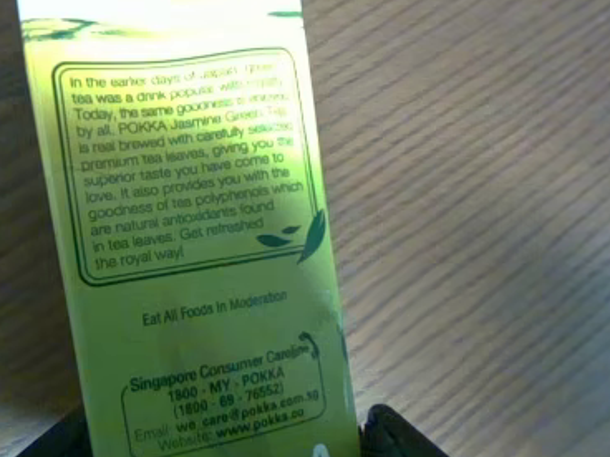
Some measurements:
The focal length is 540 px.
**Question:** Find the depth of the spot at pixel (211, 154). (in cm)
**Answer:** Around 7.0 cm.

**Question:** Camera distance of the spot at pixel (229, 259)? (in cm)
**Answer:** 7.1 cm or so.

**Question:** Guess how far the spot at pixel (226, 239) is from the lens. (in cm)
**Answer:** 7.1 cm, roughly.

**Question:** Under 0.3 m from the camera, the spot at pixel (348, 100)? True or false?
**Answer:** true

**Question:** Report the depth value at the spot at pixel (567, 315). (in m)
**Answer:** Roughly 0.169 m.

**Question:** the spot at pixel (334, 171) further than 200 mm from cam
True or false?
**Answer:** false

